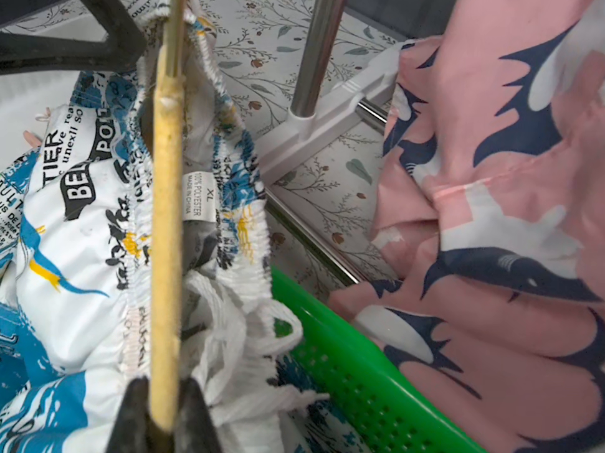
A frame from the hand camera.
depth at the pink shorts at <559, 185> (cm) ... 25.2
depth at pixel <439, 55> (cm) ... 32.5
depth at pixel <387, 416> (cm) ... 24.8
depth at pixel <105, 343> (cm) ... 16.2
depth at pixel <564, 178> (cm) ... 25.2
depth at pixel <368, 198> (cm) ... 44.1
